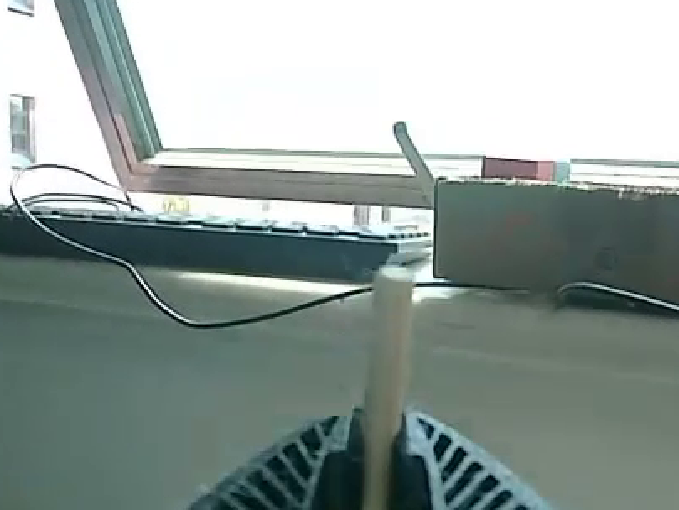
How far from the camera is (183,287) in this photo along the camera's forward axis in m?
0.39

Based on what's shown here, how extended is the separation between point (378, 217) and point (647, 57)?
30.3 cm

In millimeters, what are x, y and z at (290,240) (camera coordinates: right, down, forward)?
(-24, -7, 385)

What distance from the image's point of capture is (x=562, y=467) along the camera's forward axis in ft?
1.14

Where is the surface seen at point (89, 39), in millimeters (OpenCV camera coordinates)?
(-258, -224, 836)

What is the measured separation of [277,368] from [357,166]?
420 millimetres

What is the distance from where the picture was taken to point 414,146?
67.6 cm

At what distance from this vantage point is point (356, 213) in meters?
0.80

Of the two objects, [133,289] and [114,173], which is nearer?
[133,289]

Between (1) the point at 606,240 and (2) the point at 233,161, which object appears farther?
(2) the point at 233,161

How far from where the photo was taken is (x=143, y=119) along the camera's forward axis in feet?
2.92

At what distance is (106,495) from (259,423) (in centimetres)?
12.9

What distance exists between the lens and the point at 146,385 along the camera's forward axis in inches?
17.81

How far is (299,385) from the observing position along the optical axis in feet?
1.33

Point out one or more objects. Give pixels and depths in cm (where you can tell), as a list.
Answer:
- bright window (507, 15)
- cardboard box (649, 250): 29.7 cm

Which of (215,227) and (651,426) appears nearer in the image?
(651,426)

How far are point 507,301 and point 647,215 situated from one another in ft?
0.23

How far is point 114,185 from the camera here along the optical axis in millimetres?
901
